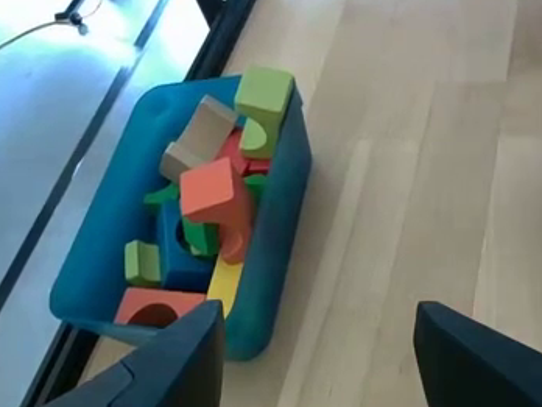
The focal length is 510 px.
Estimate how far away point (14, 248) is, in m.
1.84
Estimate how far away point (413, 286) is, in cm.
29.5
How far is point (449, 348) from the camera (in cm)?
8.7
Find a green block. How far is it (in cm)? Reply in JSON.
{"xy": [140, 251], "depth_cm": 34.3}
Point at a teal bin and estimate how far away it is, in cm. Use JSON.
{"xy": [89, 287], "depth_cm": 32.3}
